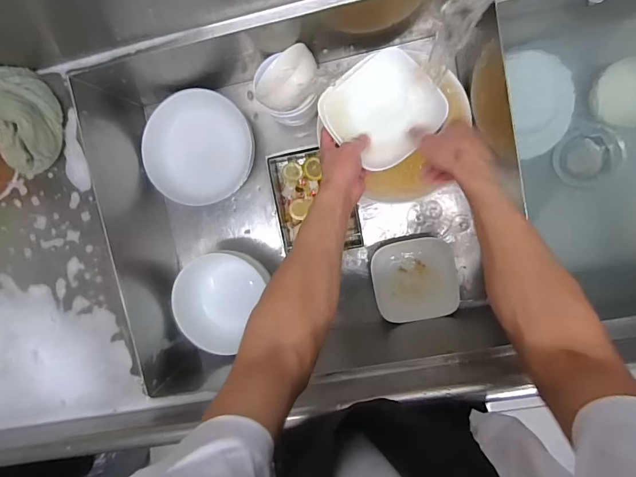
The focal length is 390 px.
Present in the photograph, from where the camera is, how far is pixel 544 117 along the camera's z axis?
0.712 m

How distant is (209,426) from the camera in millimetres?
296

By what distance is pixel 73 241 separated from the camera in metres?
0.596

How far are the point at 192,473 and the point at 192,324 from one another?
488 millimetres

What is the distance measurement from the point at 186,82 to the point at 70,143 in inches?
9.09

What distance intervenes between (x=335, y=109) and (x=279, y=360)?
38.2cm

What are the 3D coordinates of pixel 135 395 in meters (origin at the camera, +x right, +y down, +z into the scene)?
(-0.284, 0.245, 0.606)

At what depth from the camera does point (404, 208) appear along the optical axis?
0.739m

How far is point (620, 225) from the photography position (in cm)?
82.8

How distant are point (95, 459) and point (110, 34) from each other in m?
0.942

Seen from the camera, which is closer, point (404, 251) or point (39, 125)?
point (39, 125)

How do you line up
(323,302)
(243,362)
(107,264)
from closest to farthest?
(243,362) → (323,302) → (107,264)

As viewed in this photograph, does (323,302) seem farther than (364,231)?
No

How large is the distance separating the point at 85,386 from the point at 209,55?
1.932 ft

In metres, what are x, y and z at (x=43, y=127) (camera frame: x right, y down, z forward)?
(-0.379, -0.153, 0.539)

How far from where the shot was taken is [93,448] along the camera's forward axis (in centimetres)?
60.0

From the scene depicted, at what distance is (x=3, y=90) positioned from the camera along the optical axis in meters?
0.518

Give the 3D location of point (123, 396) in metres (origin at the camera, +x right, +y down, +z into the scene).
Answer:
(-0.306, 0.248, 0.613)

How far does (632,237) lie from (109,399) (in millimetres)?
1038

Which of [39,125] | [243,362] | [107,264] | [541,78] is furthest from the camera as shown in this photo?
[541,78]

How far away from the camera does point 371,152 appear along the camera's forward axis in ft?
1.936

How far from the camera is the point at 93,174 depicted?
23.22 inches

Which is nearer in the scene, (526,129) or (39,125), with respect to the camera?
(39,125)
